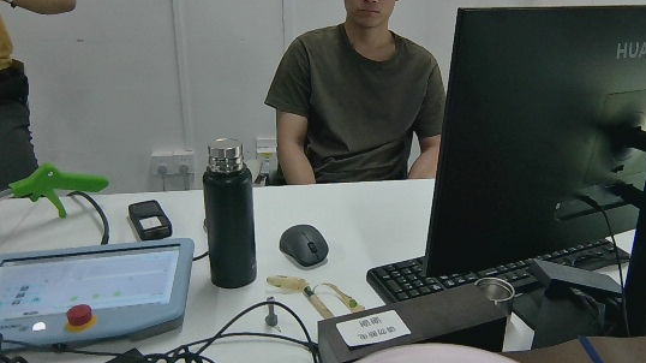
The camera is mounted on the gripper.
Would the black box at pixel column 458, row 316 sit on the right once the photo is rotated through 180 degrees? no
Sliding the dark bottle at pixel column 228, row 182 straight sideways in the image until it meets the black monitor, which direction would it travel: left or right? right
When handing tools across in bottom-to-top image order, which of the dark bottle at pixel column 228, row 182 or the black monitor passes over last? the black monitor
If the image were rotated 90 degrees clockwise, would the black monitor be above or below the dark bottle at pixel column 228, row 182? below
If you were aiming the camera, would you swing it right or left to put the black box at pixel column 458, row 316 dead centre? right
